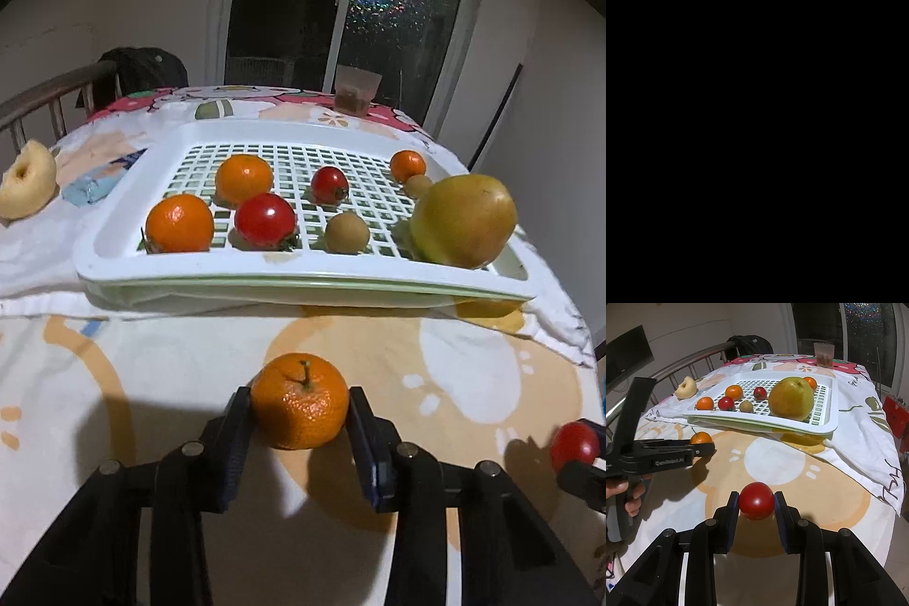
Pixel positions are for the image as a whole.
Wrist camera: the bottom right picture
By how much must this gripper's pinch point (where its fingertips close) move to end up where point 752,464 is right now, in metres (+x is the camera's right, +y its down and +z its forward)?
(-0.006, -0.026, 0.068)

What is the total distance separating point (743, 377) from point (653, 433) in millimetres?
322

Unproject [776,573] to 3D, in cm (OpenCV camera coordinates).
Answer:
(1.9, 11.4, 10.2)

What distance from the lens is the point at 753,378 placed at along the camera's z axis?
40.3cm

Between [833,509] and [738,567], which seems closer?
[738,567]

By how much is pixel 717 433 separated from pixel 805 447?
0.526 ft

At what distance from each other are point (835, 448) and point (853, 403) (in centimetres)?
16.9

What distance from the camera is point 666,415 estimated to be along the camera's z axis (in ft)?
1.16

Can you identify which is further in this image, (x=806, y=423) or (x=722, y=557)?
(x=806, y=423)

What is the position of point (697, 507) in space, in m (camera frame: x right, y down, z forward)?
(-0.076, 0.068, 0.163)

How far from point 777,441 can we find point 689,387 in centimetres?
38.5

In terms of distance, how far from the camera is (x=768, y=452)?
0.21 m

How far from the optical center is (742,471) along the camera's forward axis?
191mm

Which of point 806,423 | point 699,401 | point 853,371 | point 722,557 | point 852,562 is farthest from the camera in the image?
point 853,371

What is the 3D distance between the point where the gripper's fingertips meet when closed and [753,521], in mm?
36

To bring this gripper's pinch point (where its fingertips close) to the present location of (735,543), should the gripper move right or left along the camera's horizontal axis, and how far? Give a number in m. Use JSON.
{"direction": "left", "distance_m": 0.021}

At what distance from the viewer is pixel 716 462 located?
20.9cm

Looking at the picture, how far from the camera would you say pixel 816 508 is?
0.14 m

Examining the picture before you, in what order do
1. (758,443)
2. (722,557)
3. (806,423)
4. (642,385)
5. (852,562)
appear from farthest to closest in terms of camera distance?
(758,443) > (806,423) > (722,557) > (642,385) > (852,562)

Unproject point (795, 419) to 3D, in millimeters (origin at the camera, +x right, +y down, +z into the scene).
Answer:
(56, -52, 203)

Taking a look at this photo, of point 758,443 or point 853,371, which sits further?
point 853,371

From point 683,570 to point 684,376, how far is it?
6.578 feet

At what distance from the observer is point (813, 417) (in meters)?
0.23

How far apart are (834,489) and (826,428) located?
0.08 meters

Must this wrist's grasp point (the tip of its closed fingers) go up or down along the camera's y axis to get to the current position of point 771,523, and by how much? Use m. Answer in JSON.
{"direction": "down", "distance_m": 0.033}

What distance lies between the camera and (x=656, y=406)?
16.75 inches

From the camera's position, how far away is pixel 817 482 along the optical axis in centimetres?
16.1
